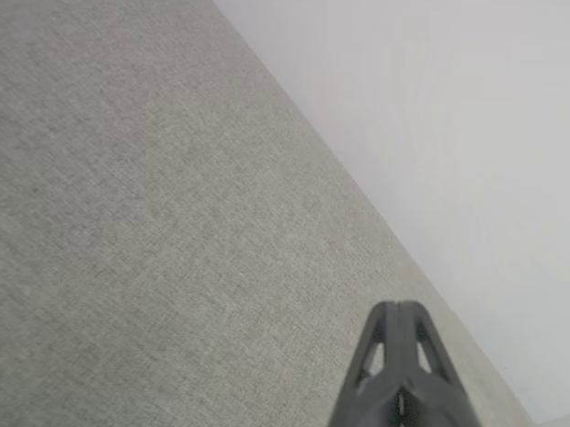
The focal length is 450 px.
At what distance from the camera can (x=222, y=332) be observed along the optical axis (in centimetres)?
20.2

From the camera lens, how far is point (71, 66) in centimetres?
22.5

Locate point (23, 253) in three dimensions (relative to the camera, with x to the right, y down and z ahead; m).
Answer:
(-0.083, 0.014, 0.167)

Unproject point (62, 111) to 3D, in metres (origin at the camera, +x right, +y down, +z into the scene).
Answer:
(-0.087, -0.041, 0.208)

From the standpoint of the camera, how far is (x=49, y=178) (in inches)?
7.38

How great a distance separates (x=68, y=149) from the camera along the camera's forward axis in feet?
0.657

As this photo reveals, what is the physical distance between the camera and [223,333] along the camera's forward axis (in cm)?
20.2

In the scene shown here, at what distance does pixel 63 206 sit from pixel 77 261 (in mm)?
22

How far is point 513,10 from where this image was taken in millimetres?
423

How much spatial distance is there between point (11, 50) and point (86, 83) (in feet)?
0.094

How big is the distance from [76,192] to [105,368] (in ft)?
0.223

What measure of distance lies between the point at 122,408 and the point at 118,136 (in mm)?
116

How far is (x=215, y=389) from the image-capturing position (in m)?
0.186

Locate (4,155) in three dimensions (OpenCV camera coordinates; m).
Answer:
(-0.095, -0.019, 0.181)

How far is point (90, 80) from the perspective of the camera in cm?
22.8

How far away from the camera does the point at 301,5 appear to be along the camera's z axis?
50.7 centimetres
